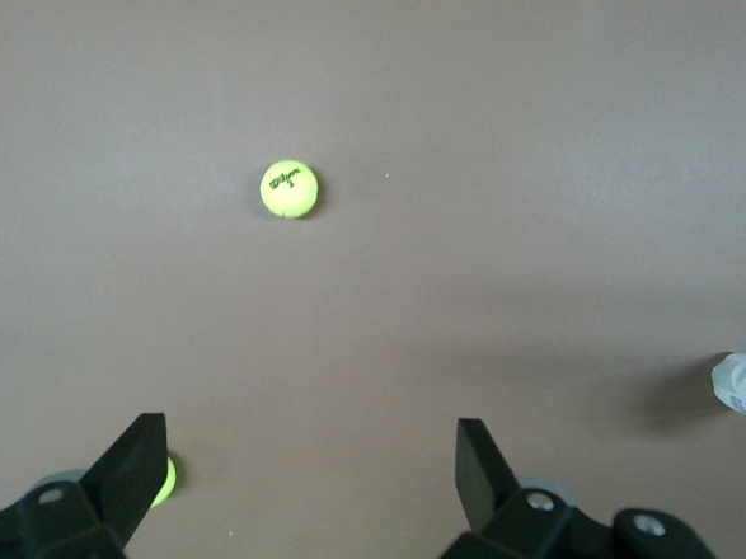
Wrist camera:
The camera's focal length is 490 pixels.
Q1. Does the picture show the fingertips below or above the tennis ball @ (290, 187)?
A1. below

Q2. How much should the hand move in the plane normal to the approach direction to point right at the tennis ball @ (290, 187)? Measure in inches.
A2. left: 2.0 in and up: 4.3 in

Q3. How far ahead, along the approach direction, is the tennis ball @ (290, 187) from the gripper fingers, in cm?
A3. around 42.0 cm

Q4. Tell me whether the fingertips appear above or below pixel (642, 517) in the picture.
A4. above

